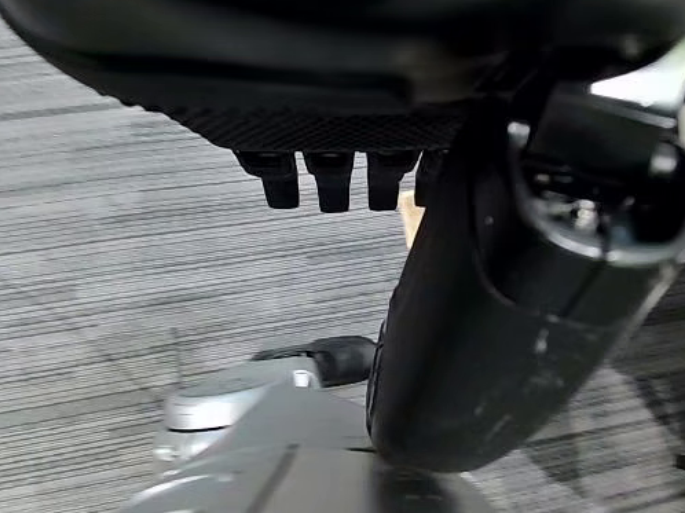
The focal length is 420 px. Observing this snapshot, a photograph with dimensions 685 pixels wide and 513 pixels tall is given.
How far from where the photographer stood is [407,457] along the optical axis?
0.082 metres

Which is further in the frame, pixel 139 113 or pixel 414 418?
pixel 139 113

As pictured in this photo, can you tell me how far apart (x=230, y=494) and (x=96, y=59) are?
0.301 feet

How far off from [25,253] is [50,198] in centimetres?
8.4

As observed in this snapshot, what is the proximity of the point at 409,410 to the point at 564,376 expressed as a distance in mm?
29

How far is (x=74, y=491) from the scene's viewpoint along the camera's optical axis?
56.6 centimetres

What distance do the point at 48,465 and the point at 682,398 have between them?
927mm

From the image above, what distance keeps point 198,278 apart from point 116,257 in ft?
0.391

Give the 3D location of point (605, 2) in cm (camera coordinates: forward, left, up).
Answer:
(4.1, -2.6, 2.5)

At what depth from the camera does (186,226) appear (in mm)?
623

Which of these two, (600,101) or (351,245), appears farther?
(351,245)

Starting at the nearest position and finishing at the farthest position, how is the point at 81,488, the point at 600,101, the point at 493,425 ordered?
the point at 600,101 → the point at 493,425 → the point at 81,488

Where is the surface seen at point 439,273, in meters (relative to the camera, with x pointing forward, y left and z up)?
(0.060, -0.014, -0.002)

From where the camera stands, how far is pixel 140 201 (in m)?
0.625

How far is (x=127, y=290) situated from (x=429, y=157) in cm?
60.7

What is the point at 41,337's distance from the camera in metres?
0.592

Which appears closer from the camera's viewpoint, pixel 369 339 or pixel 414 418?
pixel 414 418

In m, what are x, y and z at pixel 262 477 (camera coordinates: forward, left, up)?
(0.106, 0.020, -0.057)

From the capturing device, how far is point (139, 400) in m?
0.585

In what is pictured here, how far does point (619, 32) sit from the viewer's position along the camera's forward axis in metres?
0.044

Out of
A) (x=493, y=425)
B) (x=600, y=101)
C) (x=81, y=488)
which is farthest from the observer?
(x=81, y=488)

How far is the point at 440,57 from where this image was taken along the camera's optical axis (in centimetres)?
4.8

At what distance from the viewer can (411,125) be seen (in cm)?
7.3
